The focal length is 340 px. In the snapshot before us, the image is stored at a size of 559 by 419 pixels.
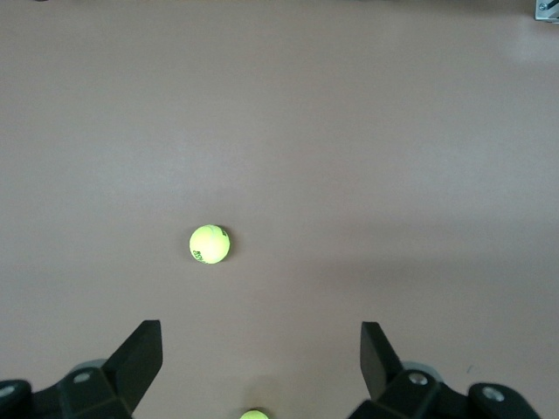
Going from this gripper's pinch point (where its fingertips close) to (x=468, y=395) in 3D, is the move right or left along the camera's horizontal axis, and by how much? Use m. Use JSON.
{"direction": "right", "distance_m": 0.066}

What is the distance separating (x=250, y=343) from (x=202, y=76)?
0.50 meters

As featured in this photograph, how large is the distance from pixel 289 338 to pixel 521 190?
51.1 centimetres

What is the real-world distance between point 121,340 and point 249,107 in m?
0.50

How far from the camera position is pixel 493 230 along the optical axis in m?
0.62

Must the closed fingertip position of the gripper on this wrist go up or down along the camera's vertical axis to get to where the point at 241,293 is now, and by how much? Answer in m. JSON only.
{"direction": "down", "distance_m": 0.088}

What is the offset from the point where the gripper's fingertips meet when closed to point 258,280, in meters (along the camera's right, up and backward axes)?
(-0.033, -0.063, -0.466)

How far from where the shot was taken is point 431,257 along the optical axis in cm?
62.8

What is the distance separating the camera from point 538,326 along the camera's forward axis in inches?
25.08

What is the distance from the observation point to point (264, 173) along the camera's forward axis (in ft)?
2.03

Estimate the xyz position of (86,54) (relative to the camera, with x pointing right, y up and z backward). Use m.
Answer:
(-0.351, 0.286, -0.603)

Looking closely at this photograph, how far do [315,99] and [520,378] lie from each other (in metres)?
0.66

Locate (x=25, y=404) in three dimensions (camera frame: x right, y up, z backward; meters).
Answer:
(-0.074, -0.055, -0.097)

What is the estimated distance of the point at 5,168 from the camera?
2.017 feet

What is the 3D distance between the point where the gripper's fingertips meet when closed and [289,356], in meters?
0.52

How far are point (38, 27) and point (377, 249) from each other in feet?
2.39

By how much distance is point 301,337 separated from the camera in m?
0.64

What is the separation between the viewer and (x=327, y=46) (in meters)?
0.60

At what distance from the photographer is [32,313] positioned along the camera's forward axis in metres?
0.63

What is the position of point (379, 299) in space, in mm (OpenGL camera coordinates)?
(182, -162, -633)

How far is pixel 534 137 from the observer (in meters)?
0.61

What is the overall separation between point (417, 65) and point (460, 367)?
57.0 cm
